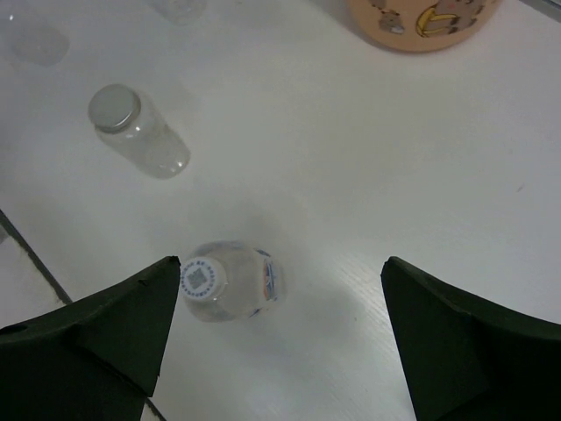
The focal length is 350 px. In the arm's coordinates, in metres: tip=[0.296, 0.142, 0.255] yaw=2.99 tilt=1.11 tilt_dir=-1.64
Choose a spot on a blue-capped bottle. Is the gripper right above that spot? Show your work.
Blue-capped bottle: pixel (232, 281)
Spot straight below the gripper: (319, 289)
Error right in the image: about -0.053 m
Error up in the image: about 0.000 m
Image right, in the arm's axes = (cos(yaw), sin(yaw)) = (cos(2.99), sin(2.99)) = (-0.989, 0.151)
Image up, in the arm's axes = (-sin(yaw), cos(yaw)) = (-0.151, -0.989)
Move = error right * image right + error up * image up = -0.053 * (-0.989, 0.151) + 0.000 * (-0.151, -0.989) = (0.052, -0.008) m
New position = tip + move = (0.296, 0.142) + (0.052, -0.008) = (0.348, 0.134) m
Length of the move = sqrt(0.052^2 + (-0.008)^2) = 0.053 m
Lined up (within 0.02 m)? 0.053 >= 0.02, so no
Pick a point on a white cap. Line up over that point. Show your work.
White cap: pixel (203, 274)
Spot straight below the gripper: (319, 289)
Error right in the image: about -0.067 m
Error up in the image: about 0.004 m
Image right, in the arm's axes = (cos(yaw), sin(yaw)) = (cos(2.99), sin(2.99)) = (-0.989, 0.151)
Image up, in the arm's axes = (-sin(yaw), cos(yaw)) = (-0.151, -0.989)
Move = error right * image right + error up * image up = -0.067 * (-0.989, 0.151) + 0.004 * (-0.151, -0.989) = (0.066, -0.014) m
New position = tip + move = (0.296, 0.142) + (0.066, -0.014) = (0.362, 0.128) m
Length of the move = sqrt(0.066^2 + (-0.014)^2) = 0.067 m
Lined up before moving (within 0.02 m)? 0.067 >= 0.02, so no
